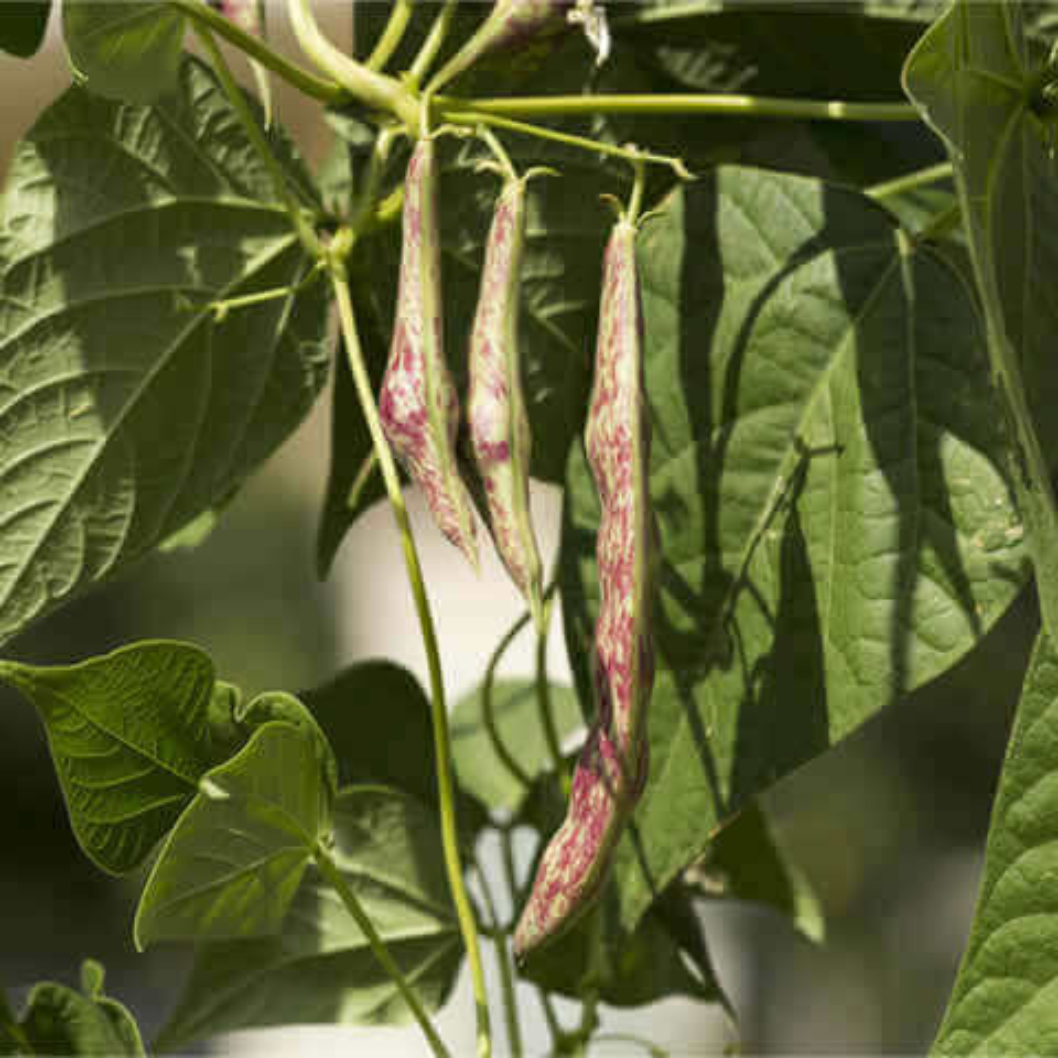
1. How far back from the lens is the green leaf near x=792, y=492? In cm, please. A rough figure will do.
40 centimetres
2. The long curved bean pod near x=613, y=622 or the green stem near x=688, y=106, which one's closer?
the long curved bean pod
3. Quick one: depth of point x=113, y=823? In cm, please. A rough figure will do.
39 centimetres
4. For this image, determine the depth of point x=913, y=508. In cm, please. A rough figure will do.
40 centimetres
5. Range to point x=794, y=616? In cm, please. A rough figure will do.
40 centimetres
